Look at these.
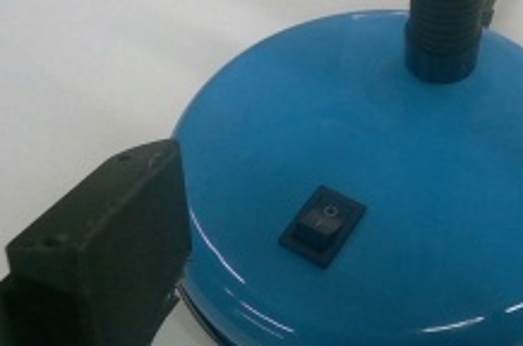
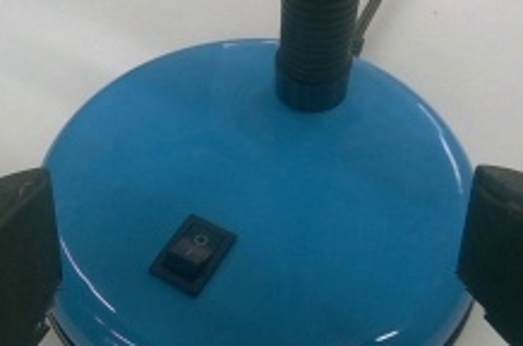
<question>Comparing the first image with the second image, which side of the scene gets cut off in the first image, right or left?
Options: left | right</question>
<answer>right</answer>
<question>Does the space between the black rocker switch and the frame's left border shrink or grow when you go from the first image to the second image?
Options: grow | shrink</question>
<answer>shrink</answer>
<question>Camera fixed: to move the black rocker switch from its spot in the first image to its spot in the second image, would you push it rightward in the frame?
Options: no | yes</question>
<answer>no</answer>
